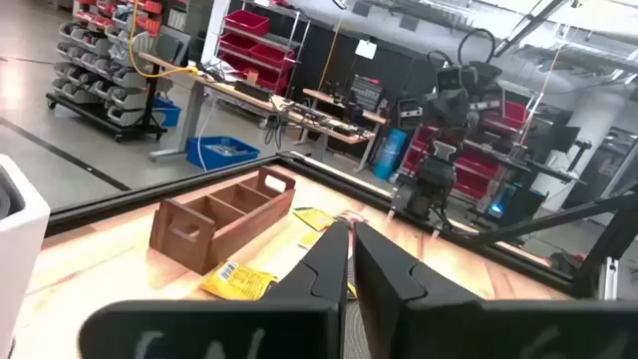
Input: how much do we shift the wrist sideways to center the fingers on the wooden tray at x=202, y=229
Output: Approximately 14.0 cm to the left.
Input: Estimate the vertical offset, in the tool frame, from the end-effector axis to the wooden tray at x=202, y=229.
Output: It's 11.2 cm down in the gripper's frame.
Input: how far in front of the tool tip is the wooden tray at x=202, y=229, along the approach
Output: Approximately 21.3 cm.
